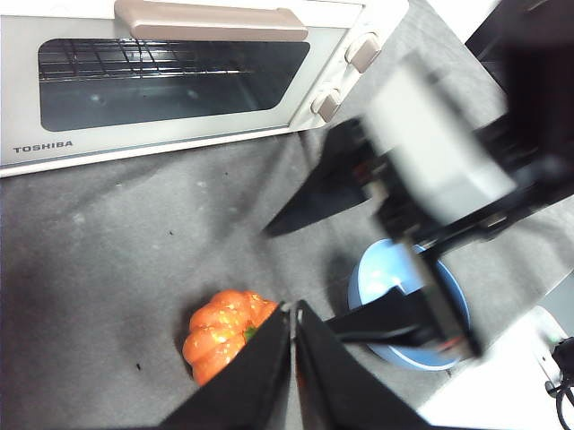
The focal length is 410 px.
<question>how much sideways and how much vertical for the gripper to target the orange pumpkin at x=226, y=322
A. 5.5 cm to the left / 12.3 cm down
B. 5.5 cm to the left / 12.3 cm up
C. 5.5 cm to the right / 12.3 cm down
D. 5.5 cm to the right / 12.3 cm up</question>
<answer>A</answer>
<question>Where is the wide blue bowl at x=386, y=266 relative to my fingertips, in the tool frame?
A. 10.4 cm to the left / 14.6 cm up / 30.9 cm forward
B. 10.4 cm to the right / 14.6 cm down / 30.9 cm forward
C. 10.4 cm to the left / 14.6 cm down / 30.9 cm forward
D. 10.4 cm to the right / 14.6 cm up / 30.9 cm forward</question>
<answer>B</answer>
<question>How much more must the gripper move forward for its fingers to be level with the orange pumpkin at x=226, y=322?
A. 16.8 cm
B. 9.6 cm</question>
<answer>A</answer>
